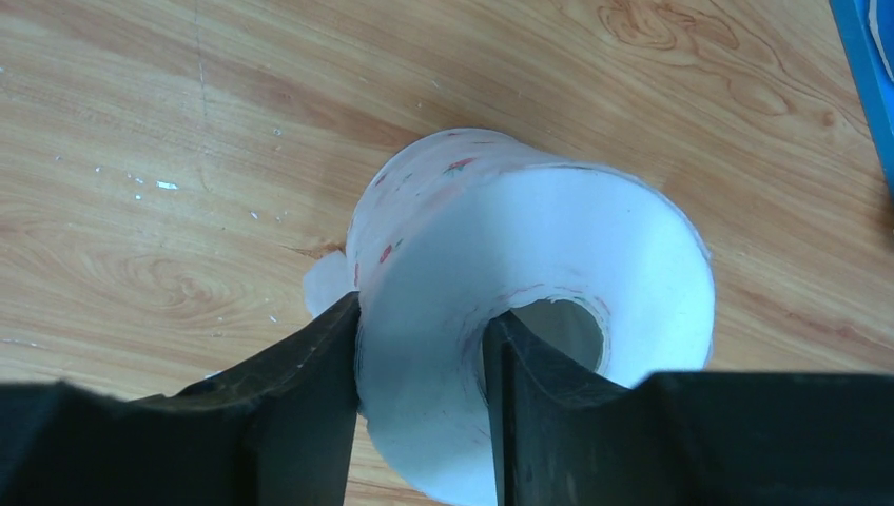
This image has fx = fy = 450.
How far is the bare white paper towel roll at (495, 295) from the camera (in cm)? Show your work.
Real size ≈ 9.2 cm
Edge pixels: (357, 386), (655, 191)
Size in the image = √((655 - 357)² + (386 - 191)²) = 356 px
Distance = focal length · real size / size in the image = 450 · 9.2 / 356 = 11.6 cm
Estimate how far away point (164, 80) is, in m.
0.186
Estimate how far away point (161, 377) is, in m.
0.227
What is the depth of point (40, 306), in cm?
20.4
